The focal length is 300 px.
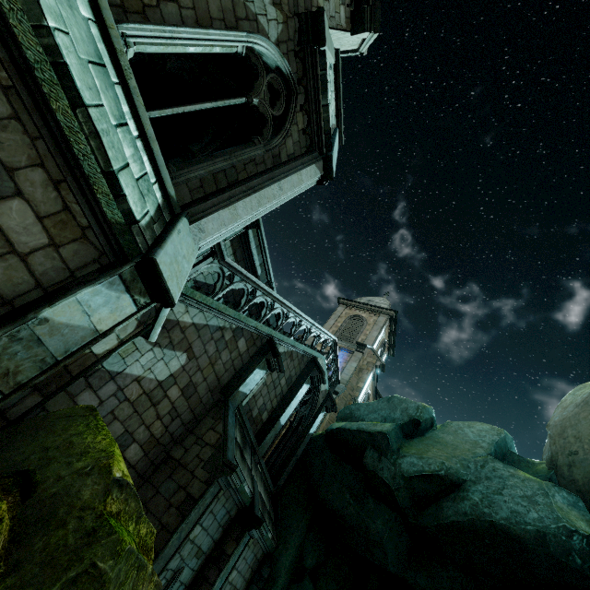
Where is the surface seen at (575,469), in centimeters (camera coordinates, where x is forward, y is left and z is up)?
(783, -745, -464)

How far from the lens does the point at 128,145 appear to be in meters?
3.96

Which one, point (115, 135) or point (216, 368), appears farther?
point (216, 368)

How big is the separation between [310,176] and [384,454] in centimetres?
952

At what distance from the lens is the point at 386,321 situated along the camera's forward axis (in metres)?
26.3

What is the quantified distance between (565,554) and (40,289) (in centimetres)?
1111

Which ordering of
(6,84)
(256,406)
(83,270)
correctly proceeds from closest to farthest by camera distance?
(6,84) → (83,270) → (256,406)

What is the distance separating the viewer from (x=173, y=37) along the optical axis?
4.61 meters

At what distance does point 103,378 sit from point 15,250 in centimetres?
327

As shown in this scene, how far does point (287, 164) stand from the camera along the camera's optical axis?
7.55 metres

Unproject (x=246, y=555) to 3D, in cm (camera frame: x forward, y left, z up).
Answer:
(974, 160, -860)

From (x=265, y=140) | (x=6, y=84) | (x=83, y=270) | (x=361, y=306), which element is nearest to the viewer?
(x=6, y=84)

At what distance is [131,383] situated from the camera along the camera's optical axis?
6039 mm

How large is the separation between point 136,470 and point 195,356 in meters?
2.73

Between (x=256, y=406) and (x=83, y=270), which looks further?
(x=256, y=406)

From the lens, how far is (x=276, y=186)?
7012 millimetres

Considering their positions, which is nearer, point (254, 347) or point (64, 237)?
point (64, 237)

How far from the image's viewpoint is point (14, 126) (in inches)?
113

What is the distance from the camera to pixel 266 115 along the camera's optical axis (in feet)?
22.6

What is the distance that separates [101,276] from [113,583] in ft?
9.46

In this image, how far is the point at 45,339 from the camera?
10.4 feet

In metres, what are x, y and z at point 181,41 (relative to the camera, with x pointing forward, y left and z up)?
(4.70, 1.81, 4.03)

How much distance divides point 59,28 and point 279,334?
845 centimetres
